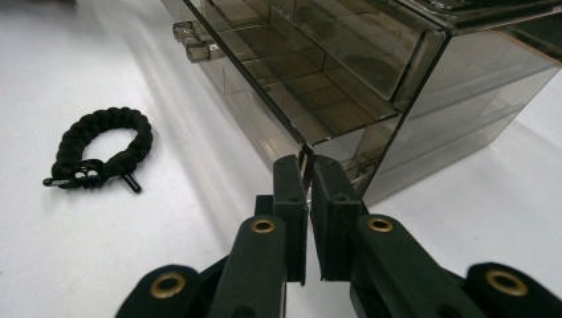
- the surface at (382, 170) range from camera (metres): 0.119
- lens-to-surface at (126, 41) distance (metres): 0.256
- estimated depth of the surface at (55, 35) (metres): 0.252
